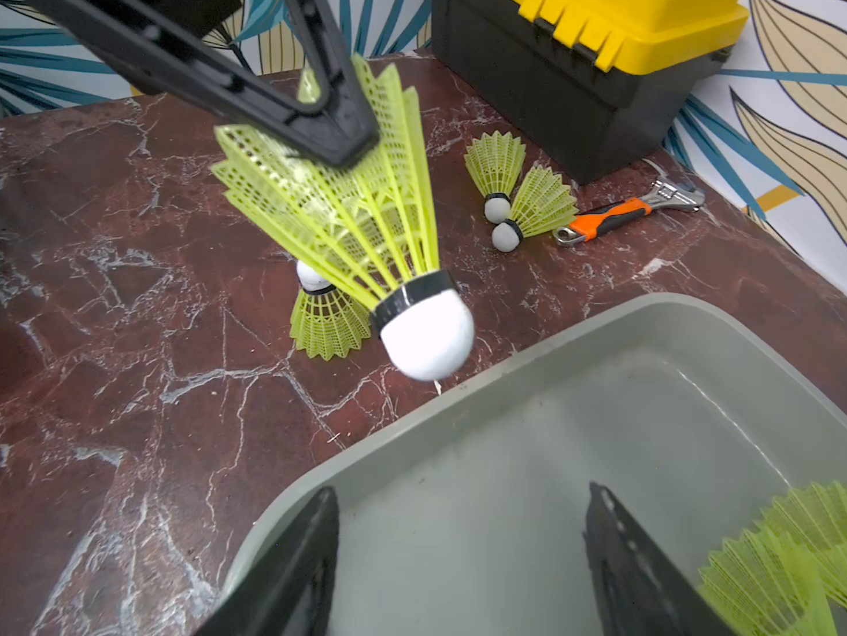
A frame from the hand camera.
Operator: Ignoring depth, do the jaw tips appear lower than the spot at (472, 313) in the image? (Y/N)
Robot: Y.
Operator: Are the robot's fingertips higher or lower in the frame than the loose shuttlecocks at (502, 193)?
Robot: Lower.
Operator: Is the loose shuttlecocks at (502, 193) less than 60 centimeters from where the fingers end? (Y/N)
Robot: Y.
